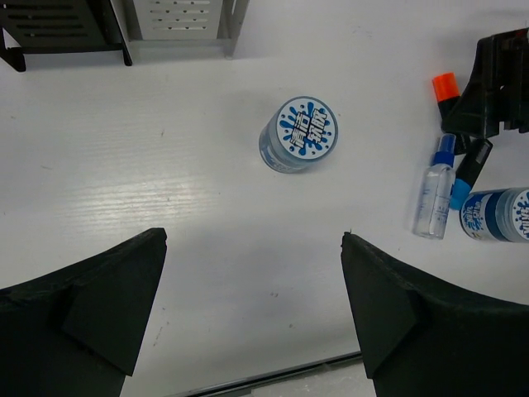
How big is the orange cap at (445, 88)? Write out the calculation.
Physical span ≈ 3.2 cm
Opposite edges: (442, 74), (448, 98)
Span in pixels = √((448 - 442)² + (98 - 74)²) = 25 px
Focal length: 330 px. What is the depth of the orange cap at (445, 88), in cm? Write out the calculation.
Depth = focal length × physical span / span in pixels = 330 × 3.2 / 25 = 42.2 cm
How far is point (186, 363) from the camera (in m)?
0.337
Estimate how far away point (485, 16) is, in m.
0.445
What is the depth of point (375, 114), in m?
0.399
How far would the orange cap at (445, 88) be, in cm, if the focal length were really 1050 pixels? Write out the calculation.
Depth = focal length × physical span / span in pixels = 1050 × 3.2 / 25 = 134.4 cm
